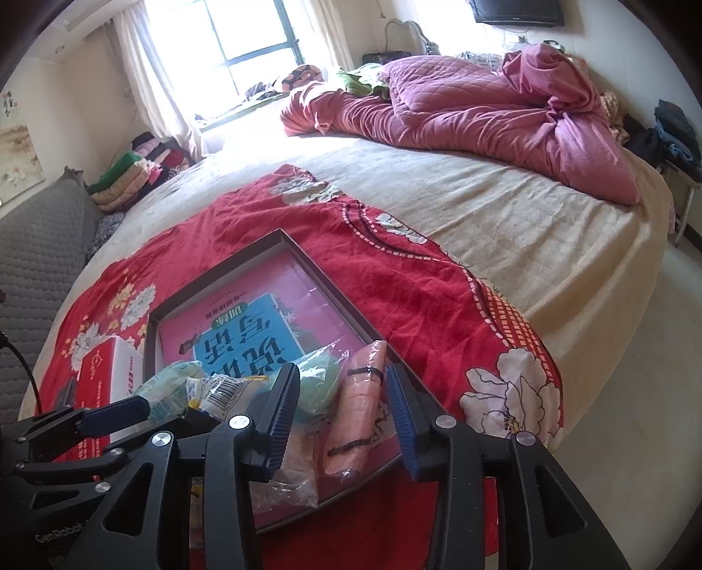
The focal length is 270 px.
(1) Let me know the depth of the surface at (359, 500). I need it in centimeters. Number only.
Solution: 14.3
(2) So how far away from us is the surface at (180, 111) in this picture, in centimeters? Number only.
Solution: 166.3
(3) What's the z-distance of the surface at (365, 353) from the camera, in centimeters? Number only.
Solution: 18.3
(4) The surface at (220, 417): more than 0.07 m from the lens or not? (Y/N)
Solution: Y
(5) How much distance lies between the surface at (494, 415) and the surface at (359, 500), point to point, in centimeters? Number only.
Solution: 10.7
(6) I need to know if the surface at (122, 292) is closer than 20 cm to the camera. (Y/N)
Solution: N
